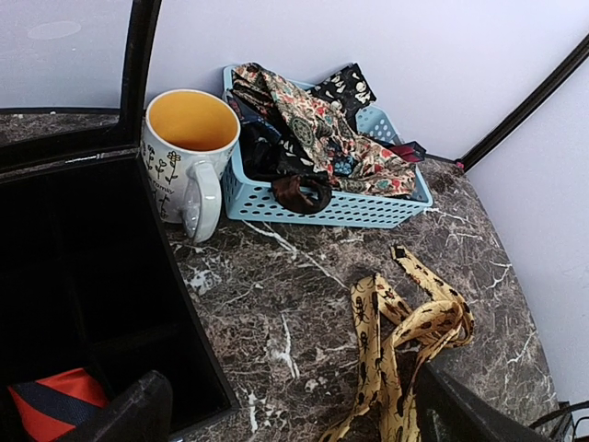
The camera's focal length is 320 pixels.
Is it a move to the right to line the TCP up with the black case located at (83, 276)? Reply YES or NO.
NO.
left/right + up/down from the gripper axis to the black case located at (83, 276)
The gripper should go 6.7 in left and 1.7 in down.
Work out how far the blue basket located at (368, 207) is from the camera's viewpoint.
I'd estimate 15.6 in.
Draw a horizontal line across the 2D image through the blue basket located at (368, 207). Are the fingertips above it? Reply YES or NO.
NO.
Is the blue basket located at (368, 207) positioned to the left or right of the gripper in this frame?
Going by the photo, right.
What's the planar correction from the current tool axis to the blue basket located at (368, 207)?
Move 4.0 in right and 2.2 in down.
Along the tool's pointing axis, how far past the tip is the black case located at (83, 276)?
Around 4.7 in to go.
